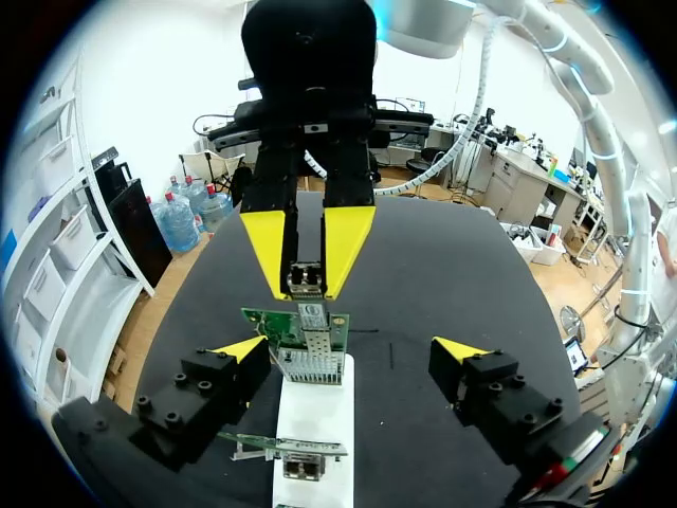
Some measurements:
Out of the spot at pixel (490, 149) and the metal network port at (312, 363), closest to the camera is the metal network port at (312, 363).
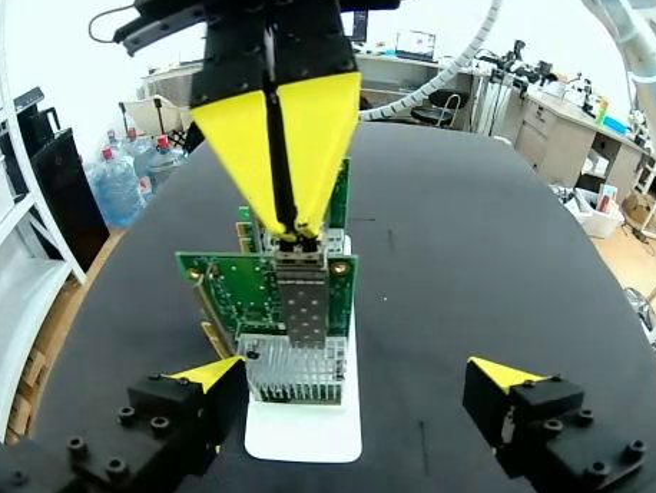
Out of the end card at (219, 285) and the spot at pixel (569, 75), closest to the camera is the end card at (219, 285).
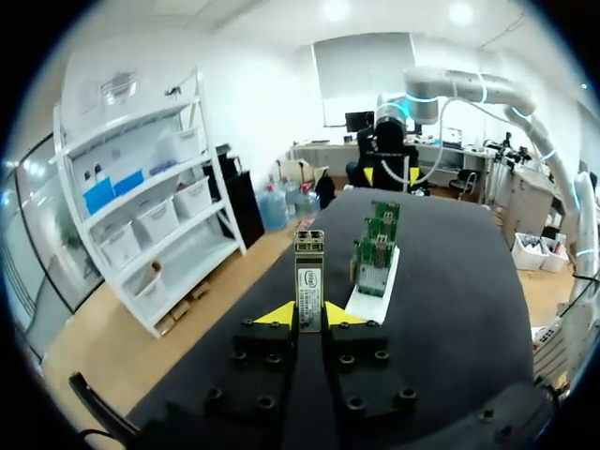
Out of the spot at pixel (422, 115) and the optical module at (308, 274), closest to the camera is the optical module at (308, 274).
